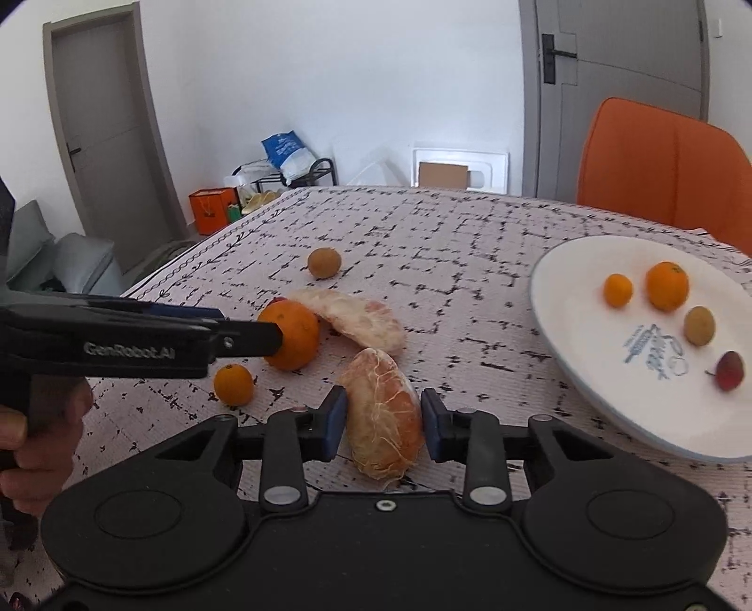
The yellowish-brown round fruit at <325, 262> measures 2.8 centimetres across.
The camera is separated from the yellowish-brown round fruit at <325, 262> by 27.7 centimetres.
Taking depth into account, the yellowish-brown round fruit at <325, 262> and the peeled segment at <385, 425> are 18.4 centimetres apart.
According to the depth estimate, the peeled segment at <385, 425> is 11.8 centimetres from the camera.
